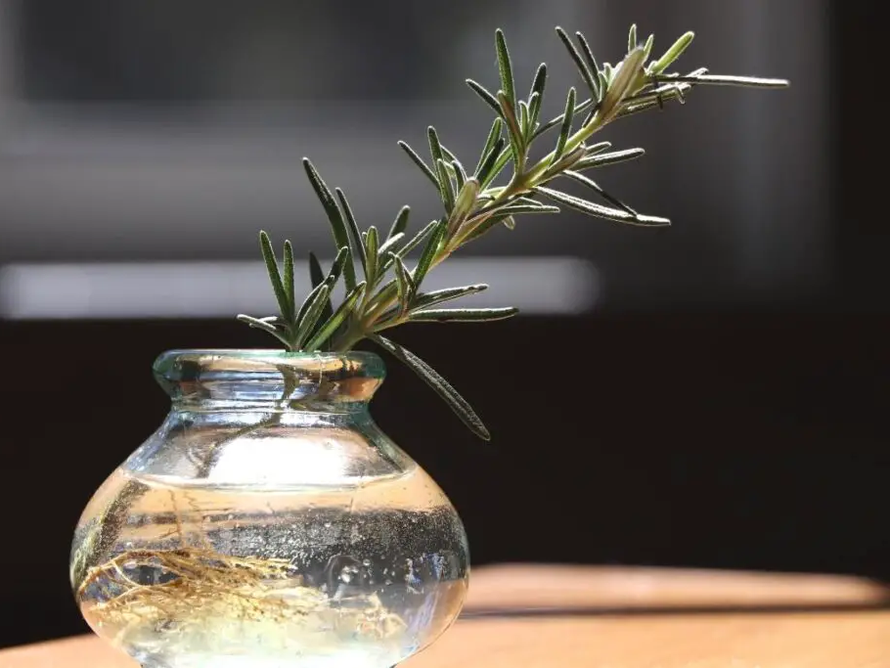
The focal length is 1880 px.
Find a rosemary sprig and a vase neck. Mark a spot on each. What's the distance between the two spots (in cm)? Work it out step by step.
Rosemary sprig: pixel (479, 205), depth ≈ 36.8 cm
Vase neck: pixel (269, 379), depth ≈ 34.0 cm
Gap in the image plane ≈ 5.2 cm
Depth gap = 36.8 - 34.0 = 2.8 cm
Total distance = √(gap in the image plane² + depth gap²) = √(5.2² + 2.8²) = 5.9 cm
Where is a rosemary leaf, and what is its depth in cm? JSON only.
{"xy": [728, 80], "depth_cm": 36.2}
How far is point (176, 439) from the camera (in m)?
0.349
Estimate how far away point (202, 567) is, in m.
0.331
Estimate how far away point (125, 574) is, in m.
0.336
